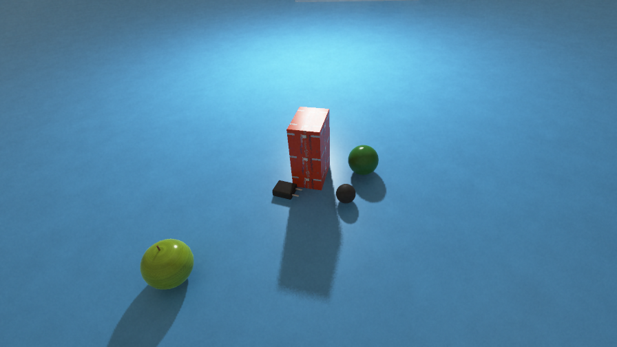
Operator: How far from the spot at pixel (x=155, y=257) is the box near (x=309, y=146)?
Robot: about 319 mm
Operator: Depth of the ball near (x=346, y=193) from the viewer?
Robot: about 596 mm
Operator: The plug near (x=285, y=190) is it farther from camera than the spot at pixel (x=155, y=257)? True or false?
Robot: true
